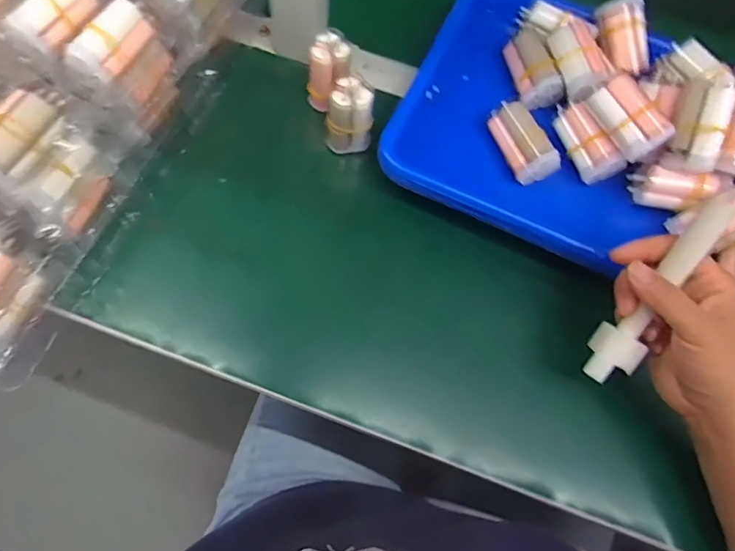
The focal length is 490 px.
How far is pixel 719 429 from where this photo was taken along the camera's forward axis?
0.32 m

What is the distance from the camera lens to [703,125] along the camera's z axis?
380mm

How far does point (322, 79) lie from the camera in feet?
1.35

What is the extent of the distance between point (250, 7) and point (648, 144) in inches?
14.79

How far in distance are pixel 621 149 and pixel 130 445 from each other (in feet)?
3.04

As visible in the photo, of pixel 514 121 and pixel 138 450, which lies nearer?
pixel 514 121

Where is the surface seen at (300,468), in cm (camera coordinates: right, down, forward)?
(-7.0, 20.0, 50.9)

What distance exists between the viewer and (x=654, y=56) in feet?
1.51

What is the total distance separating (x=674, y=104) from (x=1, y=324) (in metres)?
0.52

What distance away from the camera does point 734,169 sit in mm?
388

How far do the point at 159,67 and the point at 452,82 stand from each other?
0.839 feet

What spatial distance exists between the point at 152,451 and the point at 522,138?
89.6cm

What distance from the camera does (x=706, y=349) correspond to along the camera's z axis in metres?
0.30

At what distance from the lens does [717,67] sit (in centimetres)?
39.7

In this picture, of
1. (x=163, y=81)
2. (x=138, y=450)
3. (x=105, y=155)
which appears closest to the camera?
(x=105, y=155)

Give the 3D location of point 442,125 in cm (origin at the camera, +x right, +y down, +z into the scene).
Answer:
(6.6, -13.4, 44.4)

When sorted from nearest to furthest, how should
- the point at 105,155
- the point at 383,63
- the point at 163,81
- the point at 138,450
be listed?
the point at 105,155
the point at 163,81
the point at 383,63
the point at 138,450

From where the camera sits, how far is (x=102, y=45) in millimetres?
329

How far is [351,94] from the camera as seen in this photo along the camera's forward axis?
39.0cm

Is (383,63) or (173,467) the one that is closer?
(383,63)

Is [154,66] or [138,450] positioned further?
[138,450]

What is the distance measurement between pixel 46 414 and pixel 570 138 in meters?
0.88

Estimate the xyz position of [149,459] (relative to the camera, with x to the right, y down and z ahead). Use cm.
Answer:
(-42.3, 35.5, 93.3)
